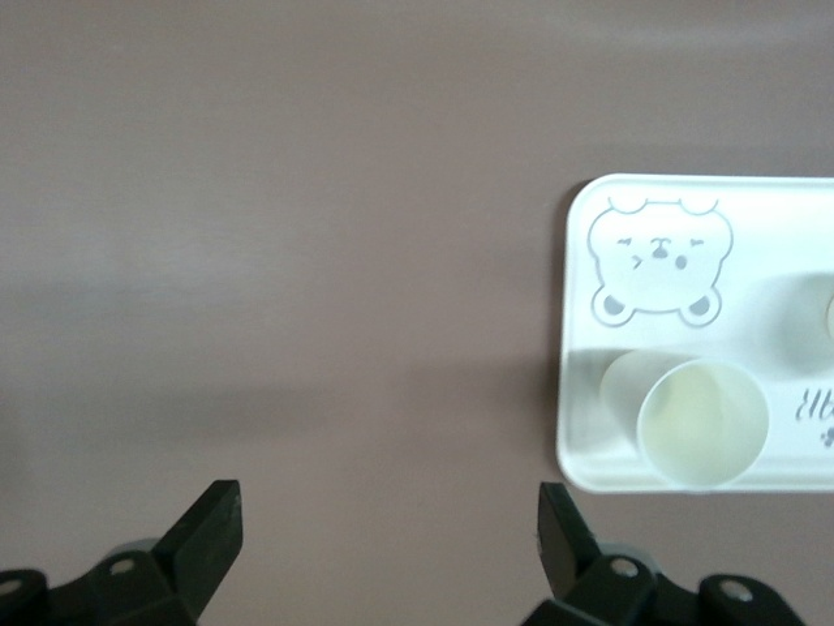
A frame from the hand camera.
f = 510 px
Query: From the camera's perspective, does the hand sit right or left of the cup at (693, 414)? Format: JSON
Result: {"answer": "left"}
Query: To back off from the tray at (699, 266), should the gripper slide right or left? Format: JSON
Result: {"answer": "left"}
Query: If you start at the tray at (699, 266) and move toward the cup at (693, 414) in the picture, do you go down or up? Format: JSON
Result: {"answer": "down"}
